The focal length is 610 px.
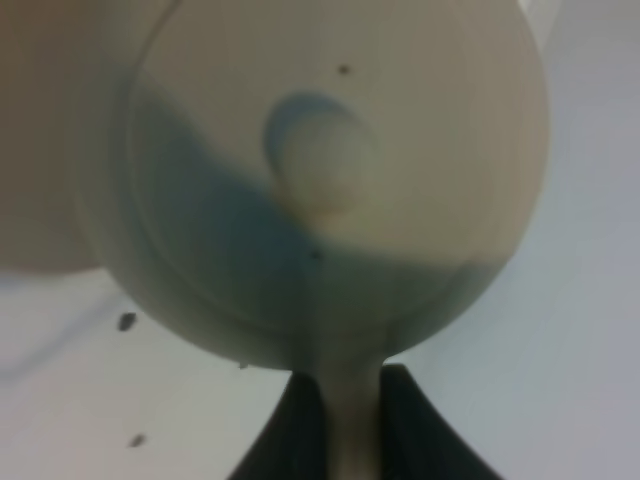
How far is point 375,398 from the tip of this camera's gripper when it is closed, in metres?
0.012

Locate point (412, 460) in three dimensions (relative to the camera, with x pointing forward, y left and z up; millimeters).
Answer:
(83, -12, -30)

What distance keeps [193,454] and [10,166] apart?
195mm

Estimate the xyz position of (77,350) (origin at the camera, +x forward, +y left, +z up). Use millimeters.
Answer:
(206, 82, -37)

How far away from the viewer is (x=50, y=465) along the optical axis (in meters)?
0.224

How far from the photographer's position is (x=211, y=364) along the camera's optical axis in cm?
27.4

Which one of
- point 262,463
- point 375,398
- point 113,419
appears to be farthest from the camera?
point 113,419

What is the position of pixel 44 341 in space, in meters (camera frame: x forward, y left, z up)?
(0.193, 0.087, -0.031)

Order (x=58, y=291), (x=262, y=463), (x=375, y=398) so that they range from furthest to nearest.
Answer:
(x=58, y=291) > (x=375, y=398) > (x=262, y=463)

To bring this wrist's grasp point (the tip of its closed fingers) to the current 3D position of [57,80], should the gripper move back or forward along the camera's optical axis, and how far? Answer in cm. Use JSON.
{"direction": "forward", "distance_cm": 2.5}

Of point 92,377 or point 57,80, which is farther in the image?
point 92,377

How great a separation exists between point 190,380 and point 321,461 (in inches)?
7.11

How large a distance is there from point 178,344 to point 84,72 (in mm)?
130

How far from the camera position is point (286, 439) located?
90mm

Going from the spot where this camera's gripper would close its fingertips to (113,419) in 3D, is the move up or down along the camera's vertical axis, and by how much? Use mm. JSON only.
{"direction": "down", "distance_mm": 40}

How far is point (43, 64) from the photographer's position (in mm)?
141

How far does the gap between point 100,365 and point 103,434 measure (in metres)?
0.037

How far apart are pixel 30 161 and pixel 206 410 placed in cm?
17.0

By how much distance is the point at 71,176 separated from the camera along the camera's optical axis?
0.163 meters

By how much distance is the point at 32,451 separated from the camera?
0.701ft

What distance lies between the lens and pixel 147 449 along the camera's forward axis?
0.875 feet

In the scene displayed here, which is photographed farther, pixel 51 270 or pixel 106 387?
pixel 106 387

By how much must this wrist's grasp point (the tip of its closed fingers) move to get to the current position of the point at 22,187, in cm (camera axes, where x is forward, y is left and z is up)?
(3.5, 7.8, 4.3)

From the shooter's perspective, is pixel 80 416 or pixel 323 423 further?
pixel 80 416

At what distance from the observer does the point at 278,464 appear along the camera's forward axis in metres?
0.083

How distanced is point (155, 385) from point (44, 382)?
5.5 centimetres

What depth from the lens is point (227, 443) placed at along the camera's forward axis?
324 millimetres
